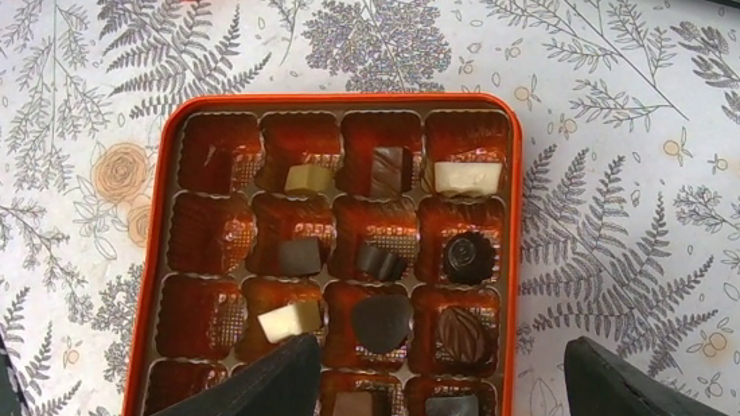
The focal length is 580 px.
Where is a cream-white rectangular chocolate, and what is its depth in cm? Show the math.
Pixel: (293, 319)
Endpoints: (262, 329), (319, 312)
Span in the image = √((319 − 262)² + (329 − 312)²) = 59 px
Actual span ≈ 3.0 cm
Distance from the camera = focal length × actual span / span in the image = 580 × 3.0 / 59 = 29.5 cm
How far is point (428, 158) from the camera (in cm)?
30.2
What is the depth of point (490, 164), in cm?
30.5
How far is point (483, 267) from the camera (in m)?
0.306
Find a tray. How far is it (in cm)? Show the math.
Pixel: (238, 137)
Endpoints: (147, 261), (515, 297)
Span in the image = √((515 − 147)² + (297 − 261)²) = 370 px
Actual span ≈ 18.6 cm
Distance from the camera = focal length × actual span / span in the image = 580 × 18.6 / 370 = 29.2 cm
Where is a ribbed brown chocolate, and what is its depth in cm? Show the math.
Pixel: (464, 335)
Endpoints: (441, 311), (484, 360)
Span in the image = √((484 − 441)² + (360 − 311)²) = 65 px
Actual span ≈ 3.3 cm
Distance from the camera = focal length × actual span / span in the image = 580 × 3.3 / 65 = 29.4 cm
